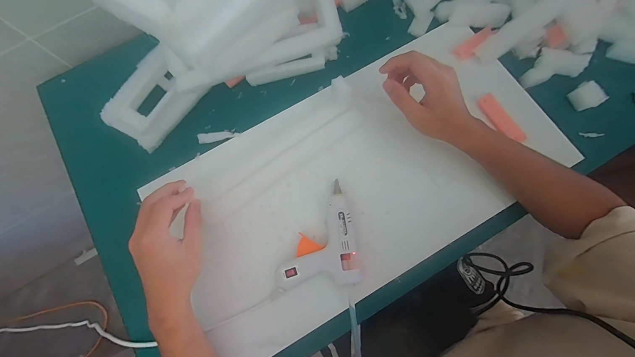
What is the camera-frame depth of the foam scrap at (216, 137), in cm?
42.1
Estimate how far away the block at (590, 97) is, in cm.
41.1
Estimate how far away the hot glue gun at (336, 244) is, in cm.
36.9
